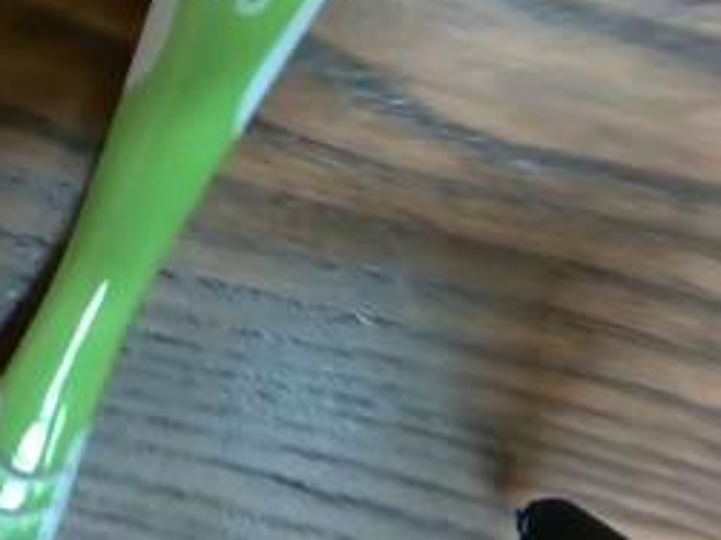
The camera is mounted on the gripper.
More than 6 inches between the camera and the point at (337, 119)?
no
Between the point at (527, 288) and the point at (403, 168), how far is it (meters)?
0.018 meters
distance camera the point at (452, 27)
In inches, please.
3.2 inches
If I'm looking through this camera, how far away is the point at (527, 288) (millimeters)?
95 millimeters
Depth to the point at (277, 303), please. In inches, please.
3.6 inches
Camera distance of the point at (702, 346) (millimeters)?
101 millimeters
